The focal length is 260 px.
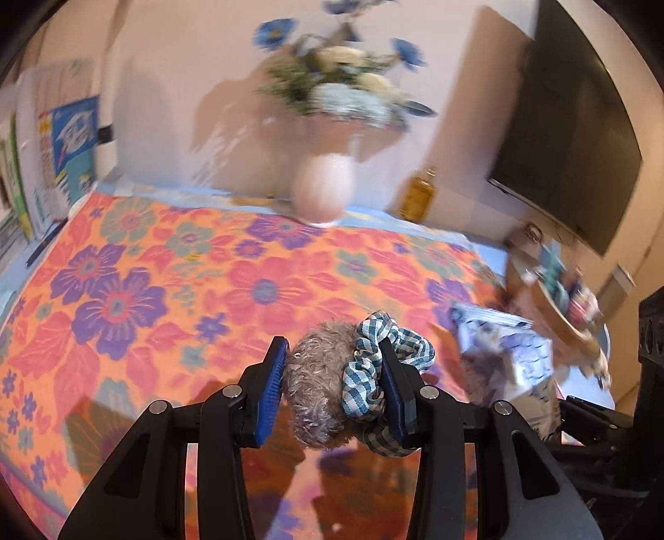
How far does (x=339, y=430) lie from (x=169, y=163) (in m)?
0.503

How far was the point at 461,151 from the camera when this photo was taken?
0.442 meters

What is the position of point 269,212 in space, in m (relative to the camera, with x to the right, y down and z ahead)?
(-0.096, -0.103, 0.390)

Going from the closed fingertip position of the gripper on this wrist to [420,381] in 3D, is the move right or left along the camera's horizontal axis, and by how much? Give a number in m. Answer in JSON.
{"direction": "right", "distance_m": 0.034}

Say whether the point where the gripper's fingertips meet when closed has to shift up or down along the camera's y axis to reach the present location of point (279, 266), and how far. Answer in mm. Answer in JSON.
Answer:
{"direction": "up", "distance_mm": 47}

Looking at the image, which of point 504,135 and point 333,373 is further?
point 504,135

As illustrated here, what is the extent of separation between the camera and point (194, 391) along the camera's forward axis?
0.164 m

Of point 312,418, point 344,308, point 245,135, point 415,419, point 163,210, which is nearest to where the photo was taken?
point 415,419

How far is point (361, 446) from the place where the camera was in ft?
0.539

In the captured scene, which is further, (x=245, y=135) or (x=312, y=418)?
(x=245, y=135)

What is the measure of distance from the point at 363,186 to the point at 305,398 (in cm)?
45.7

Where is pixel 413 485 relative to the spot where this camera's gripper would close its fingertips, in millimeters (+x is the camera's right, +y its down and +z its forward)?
(65, 127, 11)

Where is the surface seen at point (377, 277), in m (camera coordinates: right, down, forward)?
(0.062, 0.000, 0.328)

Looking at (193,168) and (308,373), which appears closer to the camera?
(308,373)

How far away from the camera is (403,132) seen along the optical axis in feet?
1.349

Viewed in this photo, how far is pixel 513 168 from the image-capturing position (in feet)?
1.212

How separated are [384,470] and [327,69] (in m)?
0.447

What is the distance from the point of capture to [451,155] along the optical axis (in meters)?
0.449

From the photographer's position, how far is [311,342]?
0.371 ft

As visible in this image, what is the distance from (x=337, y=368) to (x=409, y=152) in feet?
1.534

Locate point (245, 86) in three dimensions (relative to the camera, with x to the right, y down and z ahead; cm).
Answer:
(-14.0, -31.8, 32.1)

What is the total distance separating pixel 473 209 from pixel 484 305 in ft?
1.027

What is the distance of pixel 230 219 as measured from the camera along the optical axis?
34.8cm

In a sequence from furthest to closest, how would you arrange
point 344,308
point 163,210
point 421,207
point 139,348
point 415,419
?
point 421,207
point 163,210
point 344,308
point 139,348
point 415,419

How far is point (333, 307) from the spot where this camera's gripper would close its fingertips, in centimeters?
14.1

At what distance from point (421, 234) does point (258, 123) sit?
0.360 m

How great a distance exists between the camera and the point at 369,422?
95 mm
